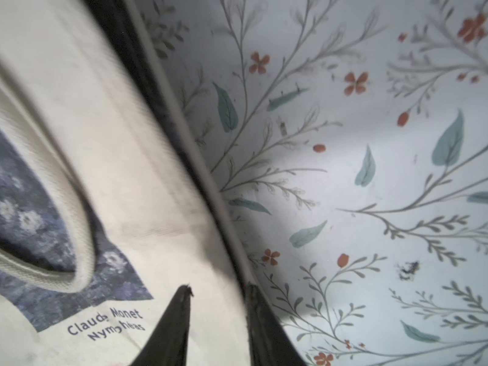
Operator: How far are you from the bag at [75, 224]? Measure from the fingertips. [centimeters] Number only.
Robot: 10
